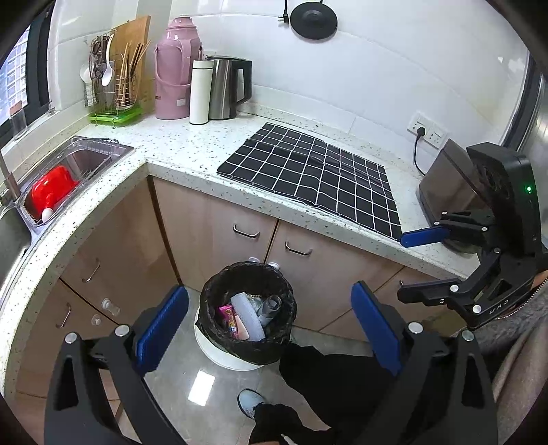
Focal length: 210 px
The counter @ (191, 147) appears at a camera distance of 503 millimeters.
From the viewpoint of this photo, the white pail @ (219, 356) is 543 millimeters away.
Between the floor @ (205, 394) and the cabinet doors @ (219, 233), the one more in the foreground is the cabinet doors.
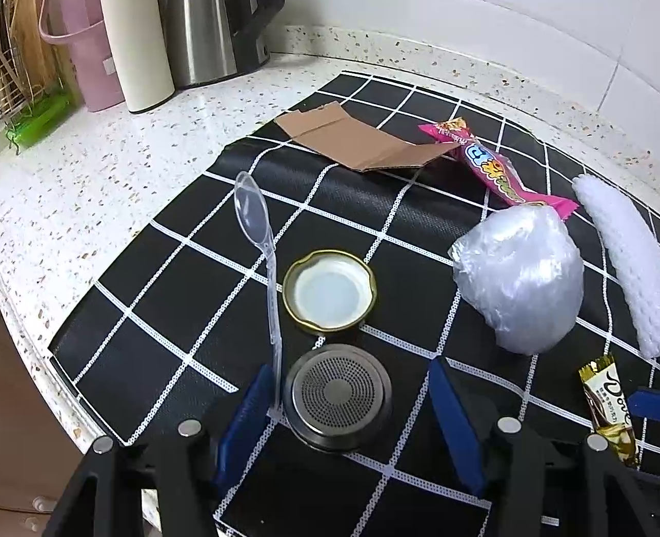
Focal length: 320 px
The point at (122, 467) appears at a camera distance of 57 millimeters.
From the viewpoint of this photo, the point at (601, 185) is 174 millimeters away.
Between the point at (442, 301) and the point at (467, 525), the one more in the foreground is the point at (467, 525).
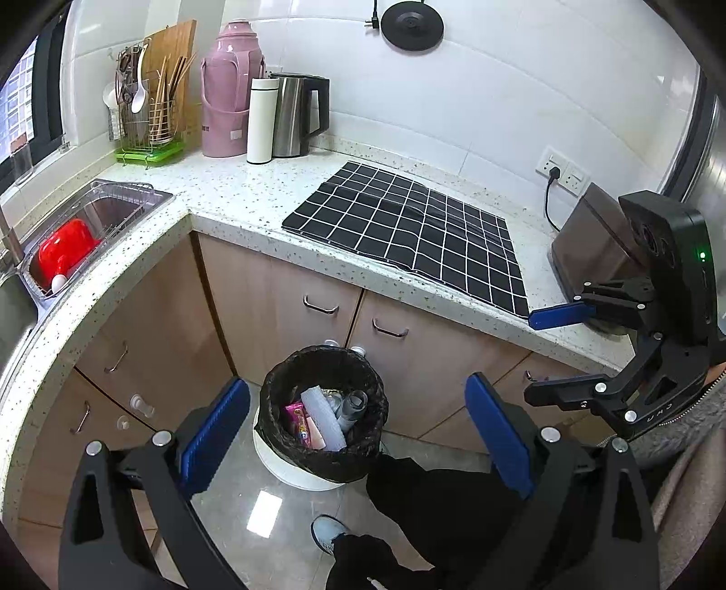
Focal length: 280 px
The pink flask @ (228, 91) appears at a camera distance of 460 millimeters.
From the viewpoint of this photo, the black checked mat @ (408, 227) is 513 millimeters away.
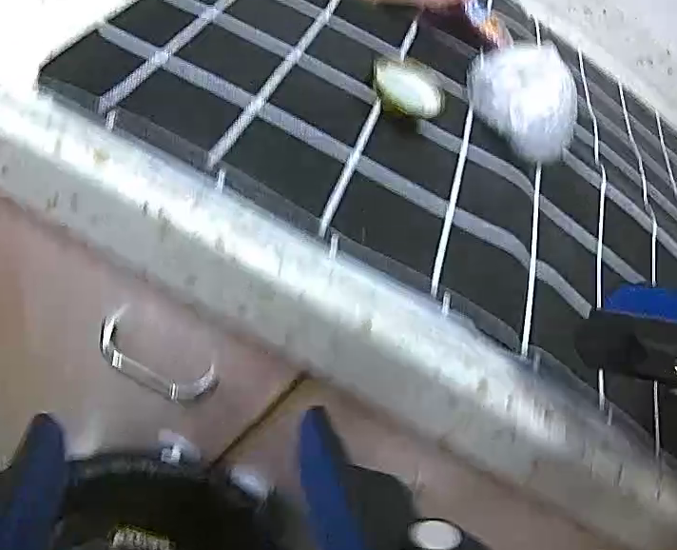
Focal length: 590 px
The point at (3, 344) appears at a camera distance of 396 millimeters.
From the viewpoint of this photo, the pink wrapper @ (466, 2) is 367 millimeters away.
